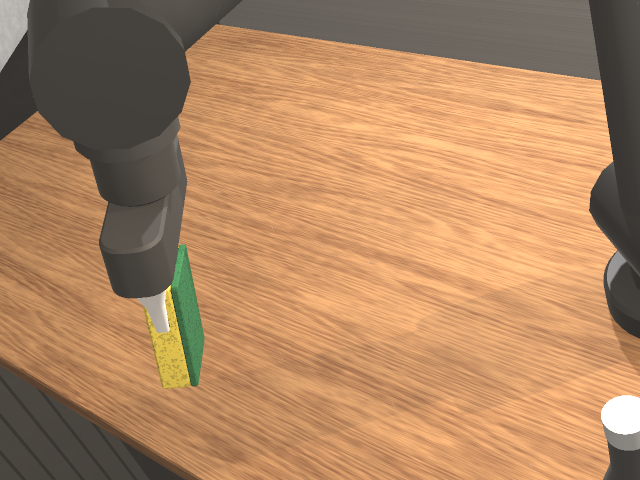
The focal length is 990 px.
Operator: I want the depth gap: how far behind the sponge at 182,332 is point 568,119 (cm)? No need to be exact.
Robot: 43 cm
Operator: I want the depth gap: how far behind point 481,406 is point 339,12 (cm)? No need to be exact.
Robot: 78 cm
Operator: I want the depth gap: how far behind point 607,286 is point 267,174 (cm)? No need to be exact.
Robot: 39 cm
